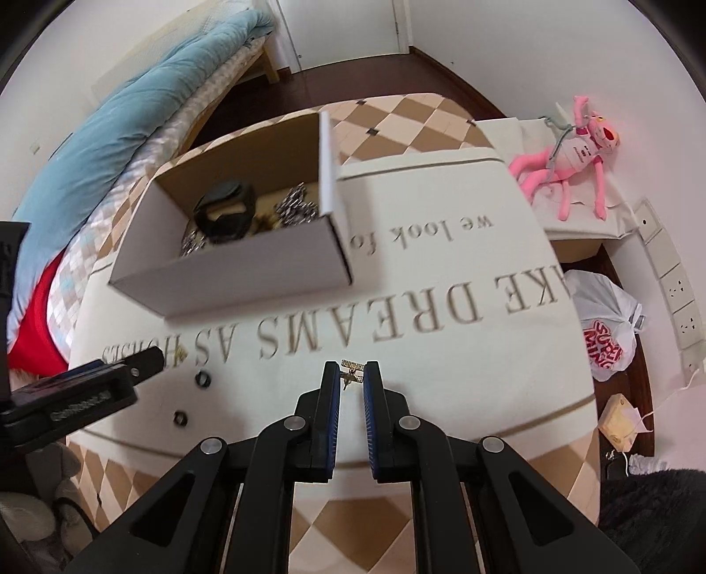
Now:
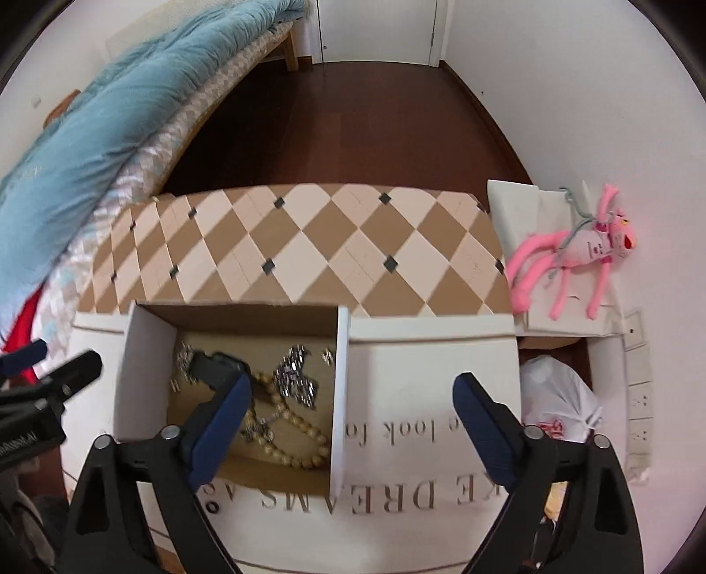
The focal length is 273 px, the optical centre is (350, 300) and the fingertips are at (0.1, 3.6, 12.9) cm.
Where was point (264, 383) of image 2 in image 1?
[266, 221]
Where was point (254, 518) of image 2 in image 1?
[252, 374]
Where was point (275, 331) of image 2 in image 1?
[274, 187]
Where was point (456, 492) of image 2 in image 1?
[500, 298]
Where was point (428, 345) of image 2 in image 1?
[418, 169]
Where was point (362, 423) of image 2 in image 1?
[368, 232]
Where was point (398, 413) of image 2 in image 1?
[404, 220]
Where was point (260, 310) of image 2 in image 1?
[257, 140]
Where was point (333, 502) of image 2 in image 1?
[347, 327]
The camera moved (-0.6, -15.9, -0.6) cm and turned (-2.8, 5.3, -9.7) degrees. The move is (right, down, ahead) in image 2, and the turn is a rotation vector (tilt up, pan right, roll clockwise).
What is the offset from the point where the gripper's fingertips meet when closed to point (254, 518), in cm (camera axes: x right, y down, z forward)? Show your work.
In image 1: (252, 374)
Lens distortion: too large to triangulate
Depth by eye ~ 17.1 cm
Right of the camera ~ -8.4 cm
Down from the camera ~ 19.2 cm
Offset = (right, down, depth) - fingertips = (-8.4, 19.2, 17.1) - (0.1, 3.6, 12.9) = (-8.5, 15.6, 4.2) cm
Between the fingers? no
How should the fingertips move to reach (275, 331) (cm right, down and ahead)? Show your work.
In image 1: (274, 187)
Lens distortion: too large to triangulate
Depth by eye ~ 21.9 cm
Right of the camera ~ -6.2 cm
Down from the camera ~ 2.6 cm
Offset = (right, down, depth) - fingertips = (-6.2, 2.6, 21.9) - (0.1, 3.6, 12.9) = (-6.3, -1.0, 9.0) cm
Between the fingers? no
